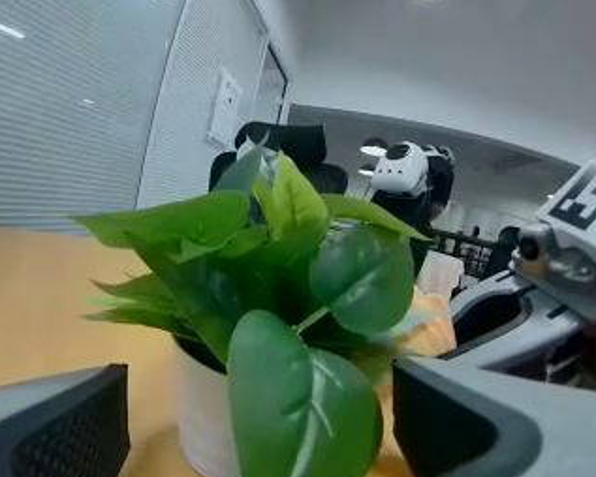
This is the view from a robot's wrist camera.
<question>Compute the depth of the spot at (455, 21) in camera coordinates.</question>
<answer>2.6 meters</answer>
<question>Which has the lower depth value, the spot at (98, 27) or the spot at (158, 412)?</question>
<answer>The spot at (158, 412)</answer>
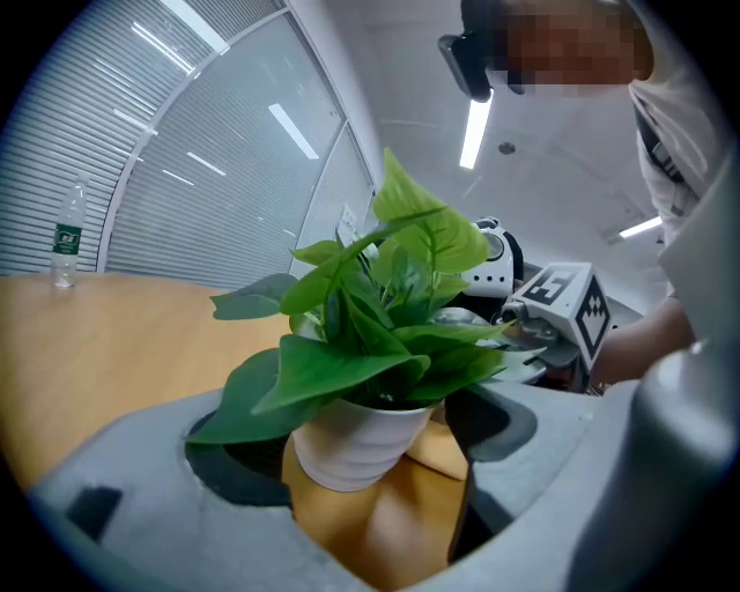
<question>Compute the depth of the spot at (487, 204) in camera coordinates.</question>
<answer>2.8 meters</answer>
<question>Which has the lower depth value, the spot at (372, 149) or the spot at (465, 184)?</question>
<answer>The spot at (372, 149)</answer>
